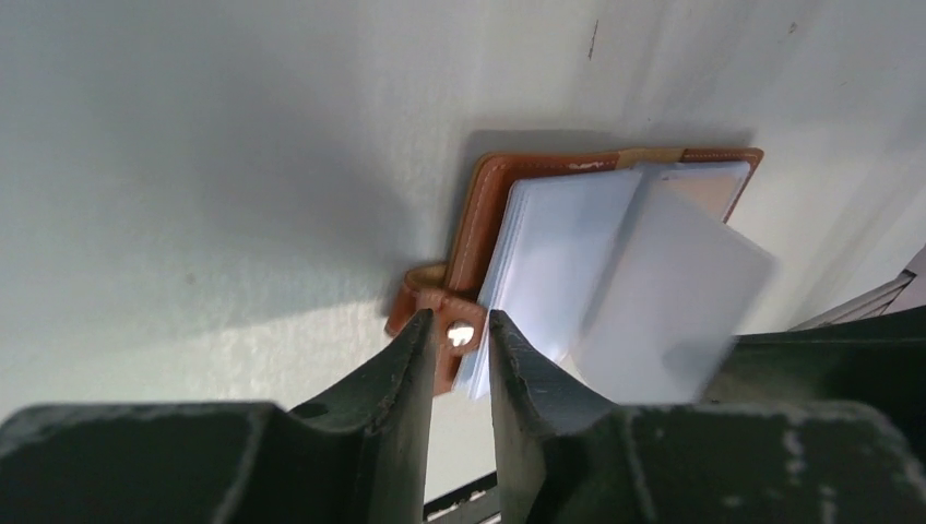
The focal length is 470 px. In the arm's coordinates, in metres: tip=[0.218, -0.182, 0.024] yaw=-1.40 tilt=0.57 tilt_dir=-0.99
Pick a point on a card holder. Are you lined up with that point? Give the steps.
Card holder: pixel (438, 288)
Going straight down, the gripper lands at: (449, 306)
Error right in the image ≈ 0.000 m
Error up in the image ≈ 0.004 m
Image right, in the arm's axes = (cos(yaw), sin(yaw)) = (cos(-1.40), sin(-1.40)) = (0.170, -0.985)
Image up, in the arm's axes = (-sin(yaw), cos(yaw)) = (0.985, 0.170)
Move = error right · image right + error up · image up = 0.000 · (0.170, -0.985) + 0.004 · (0.985, 0.170) = (0.004, 0.001) m
Target = tip + move = (0.218, -0.182) + (0.004, 0.001) = (0.222, -0.181) m
Length of the move = √(0.004² + 0.001²) = 0.004 m
Lined up (within 0.02 m)? 0.004 < 0.02, so yes
